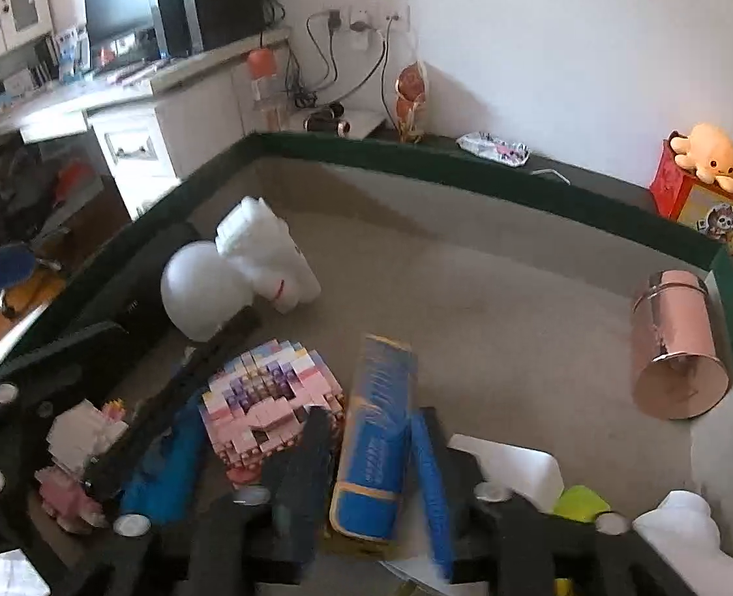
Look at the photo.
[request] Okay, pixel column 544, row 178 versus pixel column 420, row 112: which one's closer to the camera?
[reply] pixel column 544, row 178
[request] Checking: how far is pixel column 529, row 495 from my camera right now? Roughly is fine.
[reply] 95 mm
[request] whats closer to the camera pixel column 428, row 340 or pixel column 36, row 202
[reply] pixel column 428, row 340
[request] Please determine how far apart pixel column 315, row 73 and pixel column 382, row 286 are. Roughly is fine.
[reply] 1107 mm
